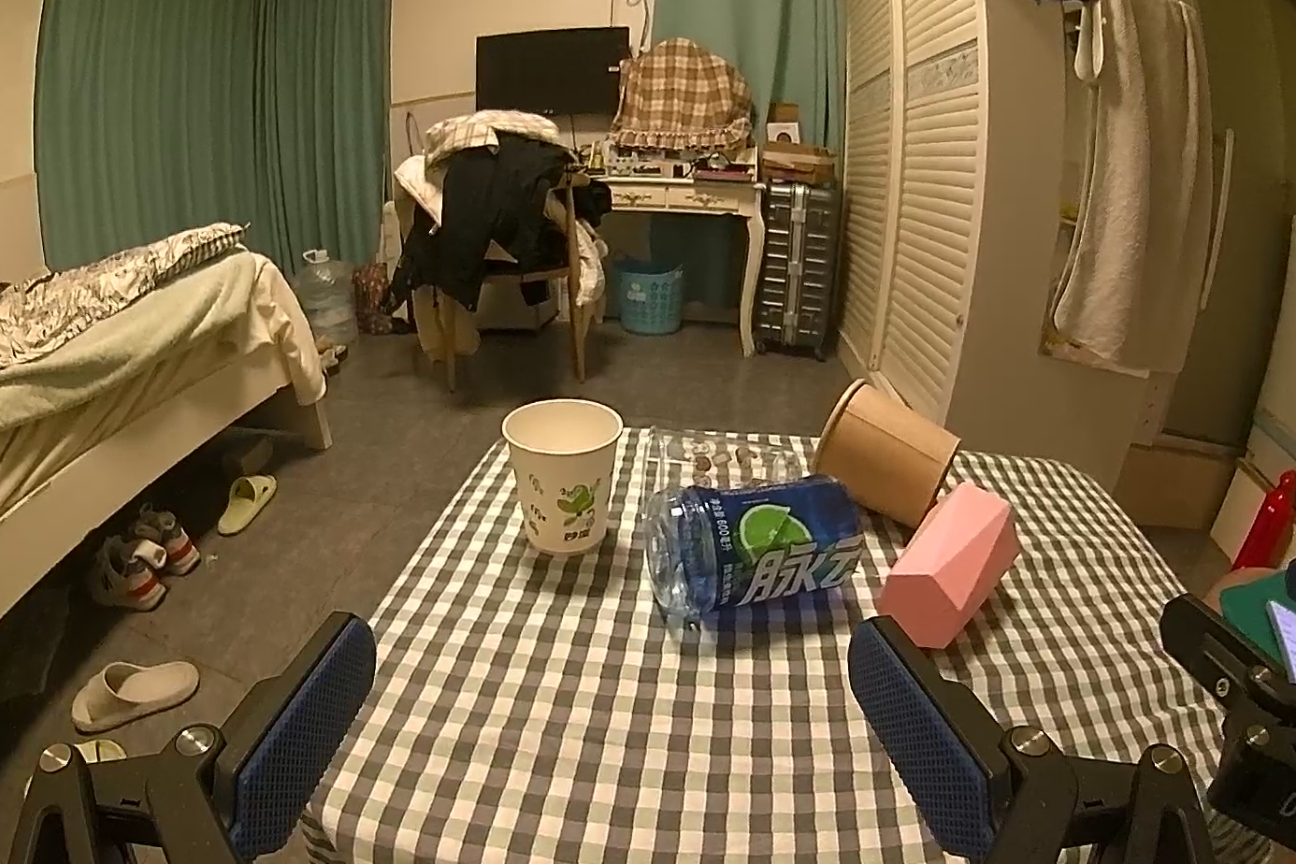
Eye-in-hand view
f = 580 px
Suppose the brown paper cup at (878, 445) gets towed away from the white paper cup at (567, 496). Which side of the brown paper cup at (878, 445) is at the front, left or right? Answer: Right.
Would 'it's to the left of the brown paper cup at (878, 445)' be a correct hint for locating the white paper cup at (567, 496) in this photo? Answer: Yes.
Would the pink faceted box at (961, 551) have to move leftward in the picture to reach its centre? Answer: Yes.
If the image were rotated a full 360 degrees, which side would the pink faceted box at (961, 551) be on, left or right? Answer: Right.
